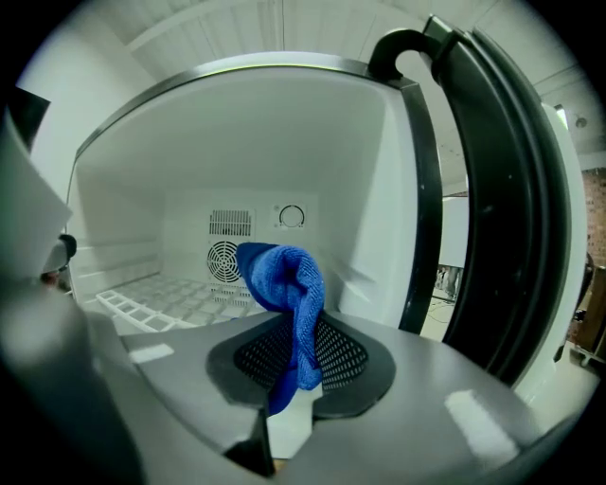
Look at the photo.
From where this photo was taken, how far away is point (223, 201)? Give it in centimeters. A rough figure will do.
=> 25
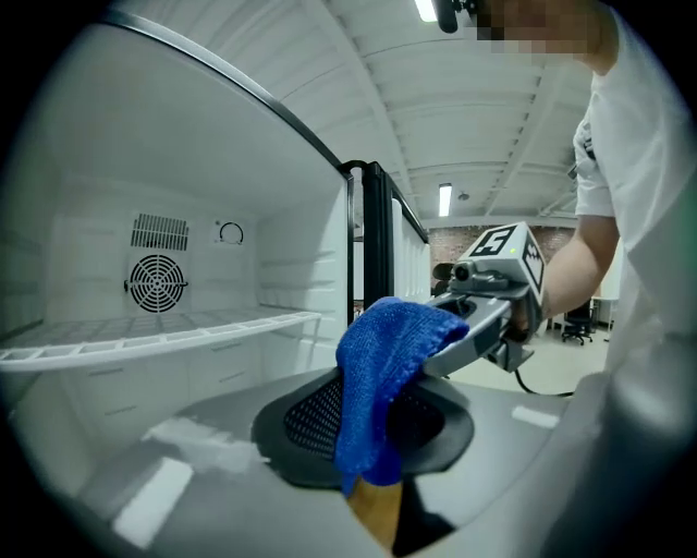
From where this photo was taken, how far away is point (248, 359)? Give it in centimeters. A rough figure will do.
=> 28
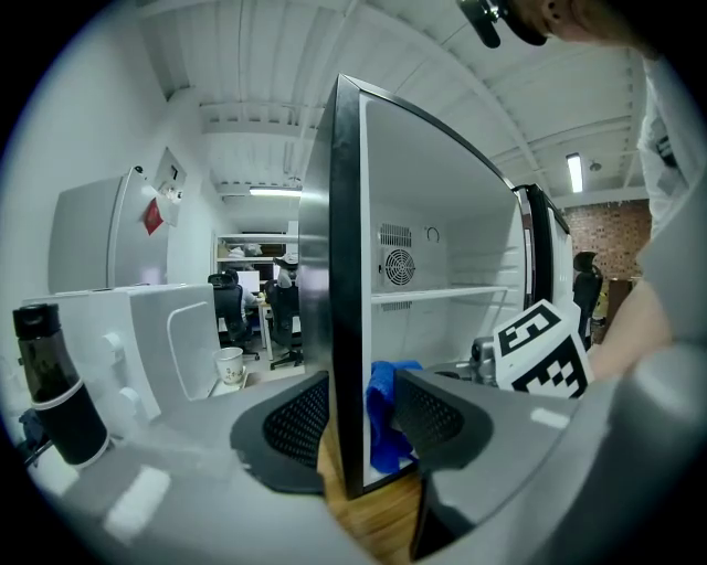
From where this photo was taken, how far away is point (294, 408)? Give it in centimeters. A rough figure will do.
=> 6
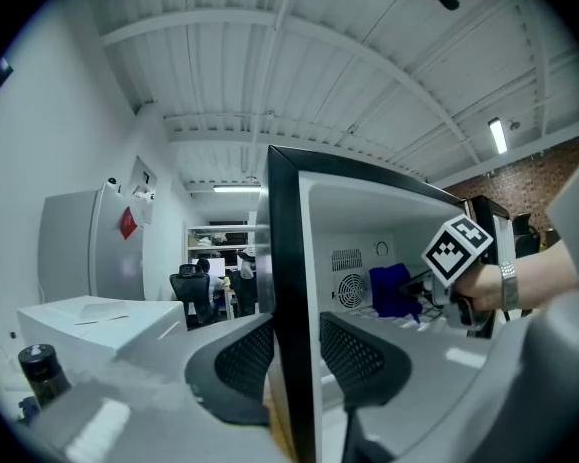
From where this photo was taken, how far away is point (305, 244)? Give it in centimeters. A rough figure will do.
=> 10
